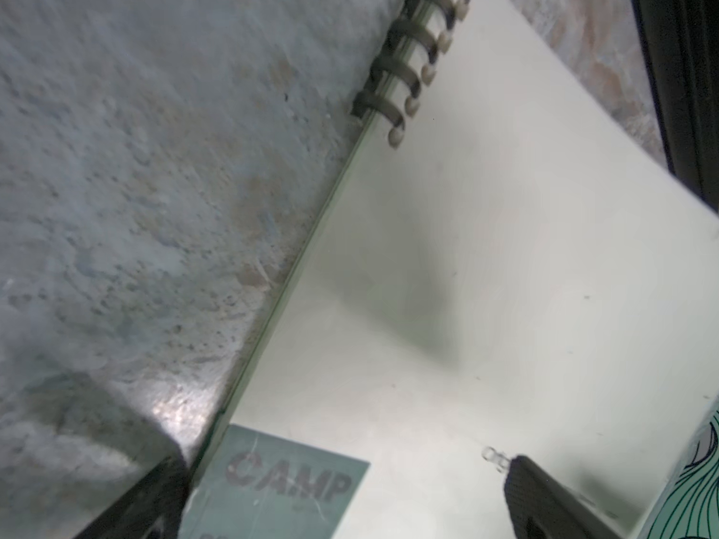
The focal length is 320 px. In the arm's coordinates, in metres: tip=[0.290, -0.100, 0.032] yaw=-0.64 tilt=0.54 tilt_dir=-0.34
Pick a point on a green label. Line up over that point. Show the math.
Green label: pixel (280, 494)
Going straight down, the gripper lands at: (320, 428)
Error right in the picture ≈ -0.015 m
Error up in the picture ≈ -0.020 m
Picture right, in the arm's axes = (cos(yaw), sin(yaw)) = (cos(-0.64), sin(-0.64)) = (0.802, -0.597)
Picture up, in the arm's axes = (-sin(yaw), cos(yaw)) = (0.597, 0.802)
Move = error right * picture right + error up * picture up = -0.015 * (0.802, -0.597) + (-0.020) * (0.597, 0.802) = (-0.024, -0.007) m
New position = tip + move = (0.290, -0.100) + (-0.024, -0.007) = (0.266, -0.107) m
Distance to move = sqrt((-0.024)^2 + (-0.007)^2) = 0.025 m
Lined up to begin with (within 0.02 m)? 0.025 >= 0.02, so no
